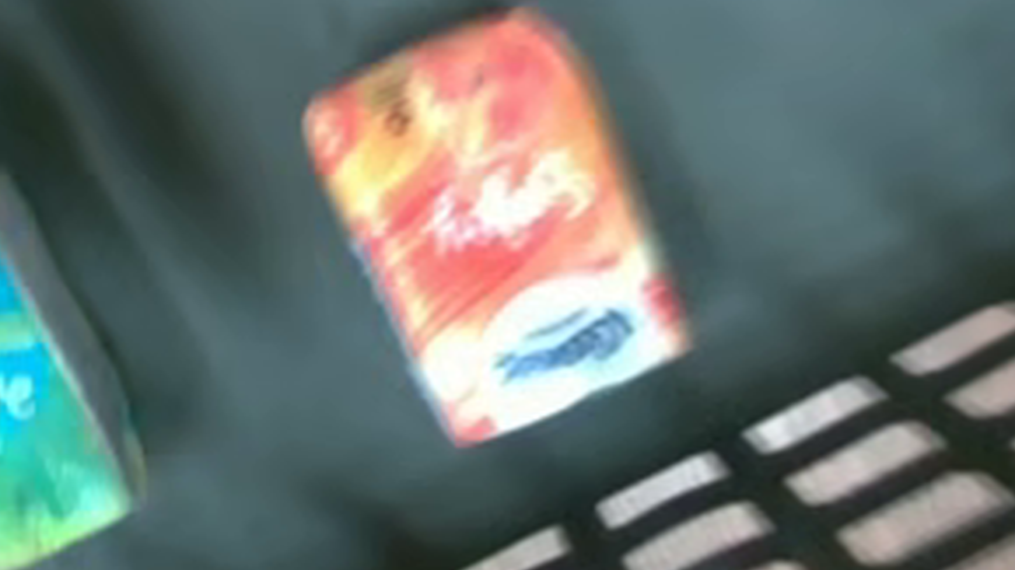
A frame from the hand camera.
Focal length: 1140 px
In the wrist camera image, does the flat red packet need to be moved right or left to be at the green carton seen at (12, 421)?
Left.
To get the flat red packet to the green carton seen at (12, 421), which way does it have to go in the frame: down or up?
Down.
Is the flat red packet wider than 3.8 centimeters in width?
Yes.
